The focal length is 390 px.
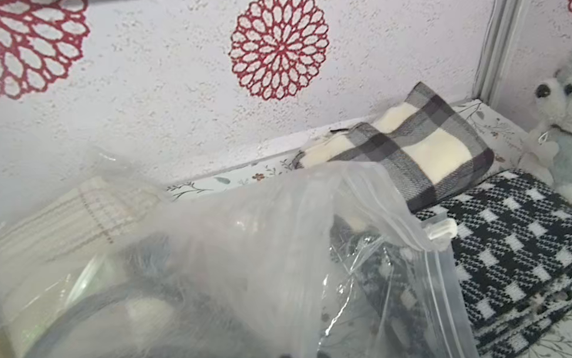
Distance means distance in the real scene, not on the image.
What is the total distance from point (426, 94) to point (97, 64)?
47.5 centimetres

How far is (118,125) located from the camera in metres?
0.574

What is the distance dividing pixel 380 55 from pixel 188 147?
0.358 meters

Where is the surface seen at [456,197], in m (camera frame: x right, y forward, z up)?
(0.219, 0.495, -0.021)

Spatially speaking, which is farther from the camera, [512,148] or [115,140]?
[512,148]

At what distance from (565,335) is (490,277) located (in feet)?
0.332

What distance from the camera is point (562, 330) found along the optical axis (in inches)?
16.34

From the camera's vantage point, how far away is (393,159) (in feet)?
1.781

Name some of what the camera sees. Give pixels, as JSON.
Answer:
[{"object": "bag", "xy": [253, 253]}]

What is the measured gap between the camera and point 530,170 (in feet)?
1.716

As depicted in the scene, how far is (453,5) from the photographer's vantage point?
67.2 cm

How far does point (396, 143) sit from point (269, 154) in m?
0.225

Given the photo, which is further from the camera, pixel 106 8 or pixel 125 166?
pixel 125 166

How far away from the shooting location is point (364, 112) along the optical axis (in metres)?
0.733

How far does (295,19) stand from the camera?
0.584m

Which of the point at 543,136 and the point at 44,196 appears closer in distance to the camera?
the point at 543,136

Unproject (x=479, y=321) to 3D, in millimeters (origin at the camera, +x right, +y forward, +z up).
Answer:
(188, 378, -129)

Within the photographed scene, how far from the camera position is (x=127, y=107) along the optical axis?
0.564m
